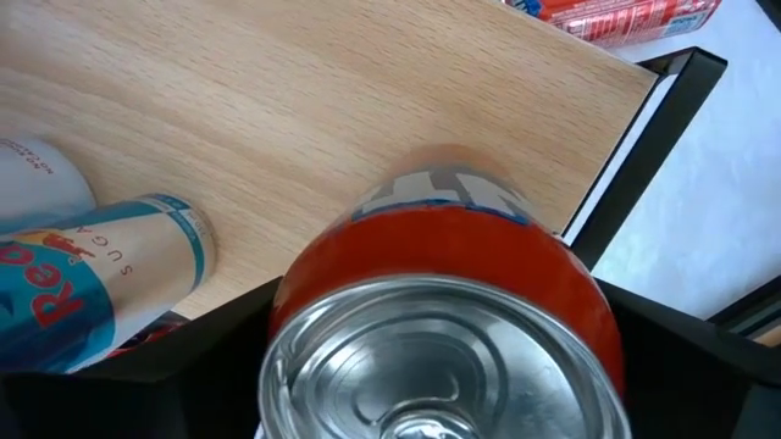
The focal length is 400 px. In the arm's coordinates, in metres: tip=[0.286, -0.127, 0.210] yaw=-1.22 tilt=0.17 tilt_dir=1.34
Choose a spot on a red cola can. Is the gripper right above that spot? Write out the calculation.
Red cola can: pixel (446, 329)
Where the gripper would land: (430, 292)
Error right in the picture ≈ 0.005 m
Error up in the picture ≈ 0.010 m, ignoring height (the point only appears below the landing spot because of the viewpoint)
Picture right, in the arm's axes = (cos(yaw), sin(yaw)) = (cos(-1.22), sin(-1.22)) = (0.344, -0.939)
Picture up, in the arm's axes = (-sin(yaw), cos(yaw)) = (0.939, 0.344)
Move = error right · picture right + error up · picture up = 0.005 · (0.344, -0.939) + 0.010 · (0.939, 0.344) = (0.011, -0.001) m
New position = tip + move = (0.286, -0.127) + (0.011, -0.001) = (0.297, -0.128) m
Length of the move = √(0.011² + (-0.001)²) = 0.011 m
Lined up (within 0.02 m)? 0.011 < 0.02, so yes
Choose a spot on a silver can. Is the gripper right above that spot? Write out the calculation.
Silver can: pixel (419, 357)
Where the gripper would land: (430, 292)
Error right in the picture ≈ 0.000 m
Error up in the picture ≈ 0.004 m
Picture right, in the arm's axes = (cos(yaw), sin(yaw)) = (cos(-1.22), sin(-1.22)) = (0.344, -0.939)
Picture up, in the arm's axes = (-sin(yaw), cos(yaw)) = (0.939, 0.344)
Move = error right · picture right + error up · picture up = 0.000 · (0.344, -0.939) + 0.004 · (0.939, 0.344) = (0.004, 0.001) m
New position = tip + move = (0.286, -0.127) + (0.004, 0.001) = (0.290, -0.126) m
Length of the move = √(0.004² + 0.001²) = 0.004 m
Lined up (within 0.02 m)? 0.004 < 0.02, so yes
